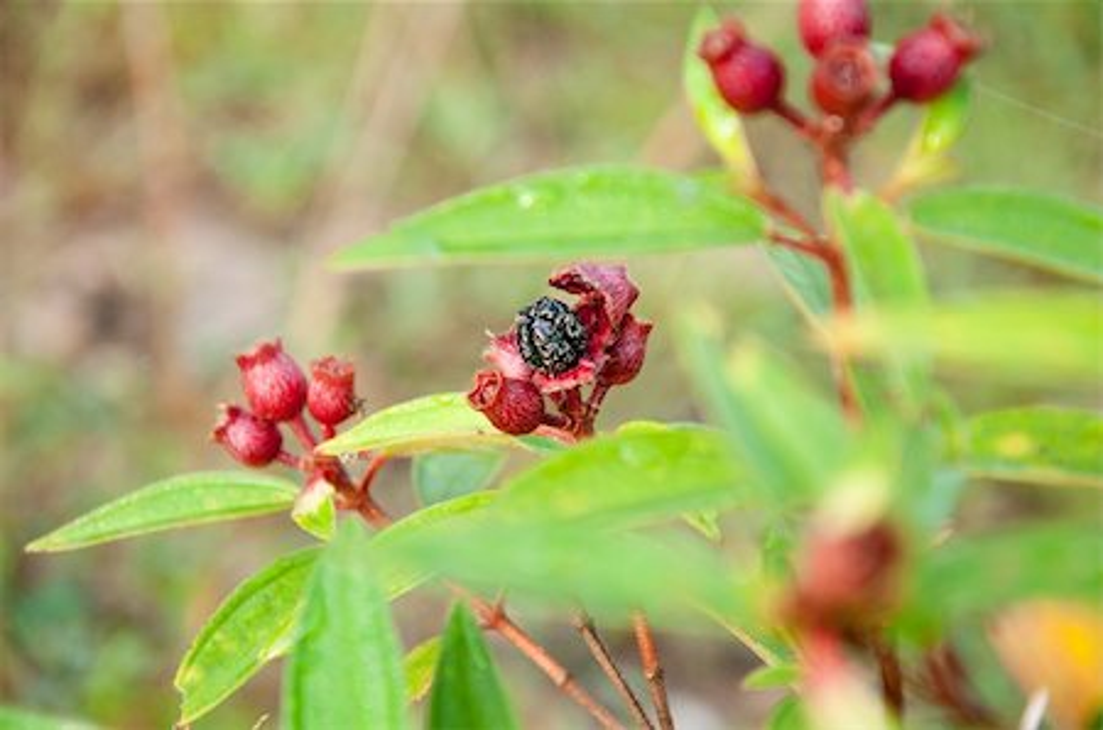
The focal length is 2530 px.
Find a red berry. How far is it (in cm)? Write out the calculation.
Pixel: (846, 576)
Edges: (792, 618), (900, 537)
Apparent span = sqrt((900 - 792)^2 + (618 - 537)^2) = 135 px
True span: about 1.3 cm
Distance = focal length * true span / apparent span = 2530 * 1.3 / 135 = 24.4 cm
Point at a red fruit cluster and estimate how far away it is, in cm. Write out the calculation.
Pixel: (564, 353)
Edges: (491, 422), (633, 285)
Apparent span = sqrt((633 - 491)^2 + (422 - 285)^2) = 197 px
True span: about 2.7 cm
Distance = focal length * true span / apparent span = 2530 * 2.7 / 197 = 34.7 cm
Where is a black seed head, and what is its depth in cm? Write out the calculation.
Pixel: (550, 336)
Edges: (535, 302), (564, 371)
Apparent span = sqrt((564 - 535)^2 + (371 - 302)^2) = 75 px
True span: about 1.0 cm
Distance = focal length * true span / apparent span = 2530 * 1.0 / 75 = 33.7 cm
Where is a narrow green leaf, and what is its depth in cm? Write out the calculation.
Pixel: (564, 221)
Edges: (334, 260), (751, 206)
Apparent span = sqrt((751 - 334)^2 + (260 - 206)^2) = 420 px
True span: about 5.3 cm
Distance = focal length * true span / apparent span = 2530 * 5.3 / 420 = 31.9 cm
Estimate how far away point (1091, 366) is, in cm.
23.6
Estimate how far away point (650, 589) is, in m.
0.24
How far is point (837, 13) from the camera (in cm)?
32.6
